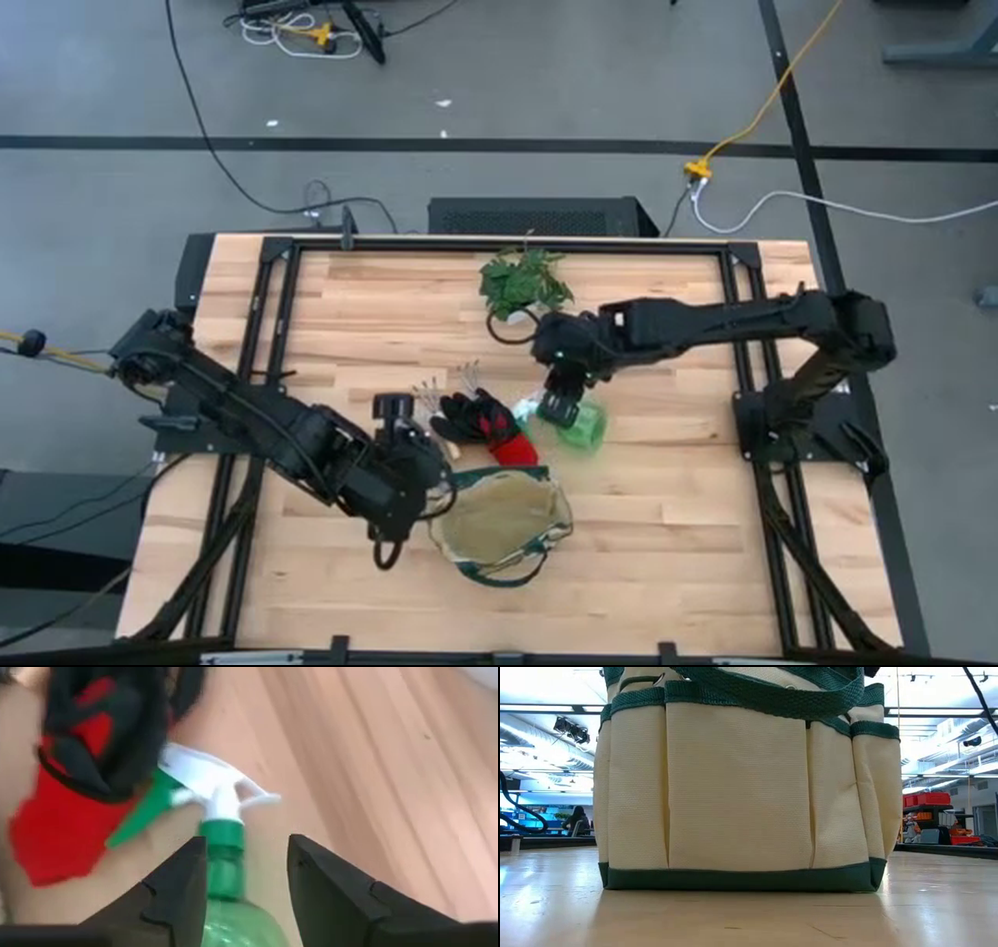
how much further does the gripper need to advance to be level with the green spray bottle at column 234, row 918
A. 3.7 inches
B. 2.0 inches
B.
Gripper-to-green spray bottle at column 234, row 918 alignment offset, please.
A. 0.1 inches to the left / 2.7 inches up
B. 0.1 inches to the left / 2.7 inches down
B.
